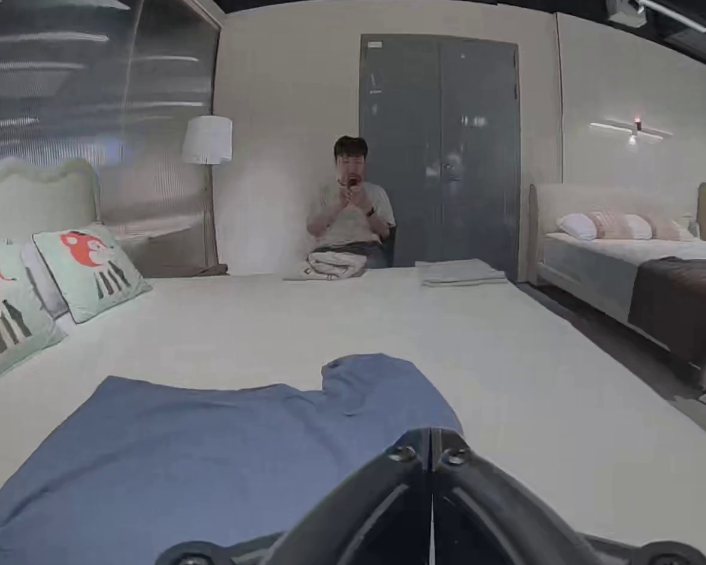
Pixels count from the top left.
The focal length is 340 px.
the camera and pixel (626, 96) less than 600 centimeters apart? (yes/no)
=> yes
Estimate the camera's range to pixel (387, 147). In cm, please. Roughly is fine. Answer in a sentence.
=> The z-distance from the camera to pixel (387, 147) is 278 centimeters.
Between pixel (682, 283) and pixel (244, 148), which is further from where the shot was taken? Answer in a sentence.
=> Of the two, pixel (244, 148) and pixel (682, 283), the farther is pixel (244, 148).
